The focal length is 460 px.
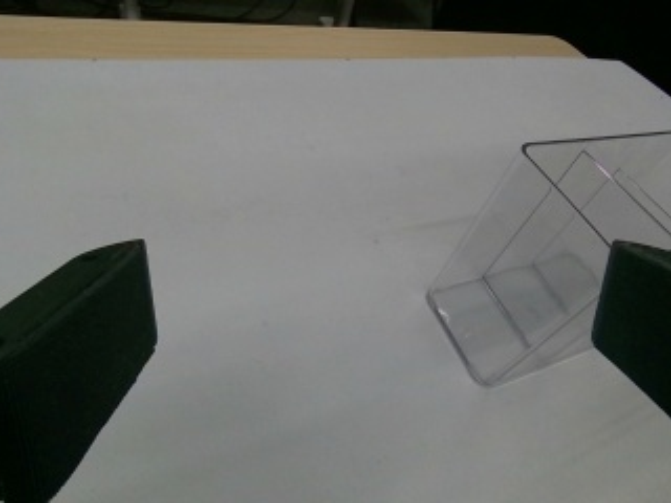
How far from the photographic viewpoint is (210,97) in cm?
31.7

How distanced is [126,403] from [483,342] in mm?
168

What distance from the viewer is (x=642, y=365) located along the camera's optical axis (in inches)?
3.00

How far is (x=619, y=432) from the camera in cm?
22.3

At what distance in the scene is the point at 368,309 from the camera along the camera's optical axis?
0.773ft

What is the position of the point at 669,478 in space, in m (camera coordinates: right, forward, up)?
(0.161, 0.214, -0.110)

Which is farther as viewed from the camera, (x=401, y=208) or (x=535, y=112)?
(x=535, y=112)

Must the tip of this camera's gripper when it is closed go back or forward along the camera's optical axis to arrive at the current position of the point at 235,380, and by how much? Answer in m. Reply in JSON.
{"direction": "forward", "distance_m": 0.084}

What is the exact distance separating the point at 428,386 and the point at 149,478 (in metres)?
0.124

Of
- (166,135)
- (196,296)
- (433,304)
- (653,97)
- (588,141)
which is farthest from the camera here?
(653,97)

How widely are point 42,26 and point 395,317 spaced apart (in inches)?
13.89

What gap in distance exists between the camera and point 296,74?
0.360 meters

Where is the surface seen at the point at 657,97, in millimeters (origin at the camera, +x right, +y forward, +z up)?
(372, 514, 178)

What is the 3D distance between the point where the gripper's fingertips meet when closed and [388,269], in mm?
145

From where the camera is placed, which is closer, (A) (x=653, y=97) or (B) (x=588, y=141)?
(B) (x=588, y=141)

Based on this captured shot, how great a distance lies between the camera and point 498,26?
1.199 meters

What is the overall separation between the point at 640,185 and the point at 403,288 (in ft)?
0.435

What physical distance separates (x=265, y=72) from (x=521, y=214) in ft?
0.815

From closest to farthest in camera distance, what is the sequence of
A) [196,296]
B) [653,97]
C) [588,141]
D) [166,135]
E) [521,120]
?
[588,141] → [196,296] → [166,135] → [521,120] → [653,97]

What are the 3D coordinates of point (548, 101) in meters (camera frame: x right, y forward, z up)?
(0.207, 0.435, 0.146)

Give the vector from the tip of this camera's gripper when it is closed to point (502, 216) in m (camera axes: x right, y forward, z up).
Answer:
(0.058, 0.077, 0.021)

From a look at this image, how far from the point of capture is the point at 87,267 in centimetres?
8.0

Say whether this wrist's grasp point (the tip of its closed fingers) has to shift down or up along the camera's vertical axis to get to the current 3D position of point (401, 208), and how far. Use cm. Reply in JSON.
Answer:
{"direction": "up", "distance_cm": 3.4}

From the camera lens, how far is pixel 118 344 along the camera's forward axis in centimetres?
8.0

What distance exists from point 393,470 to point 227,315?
10.0cm

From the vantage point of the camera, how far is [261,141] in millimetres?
300
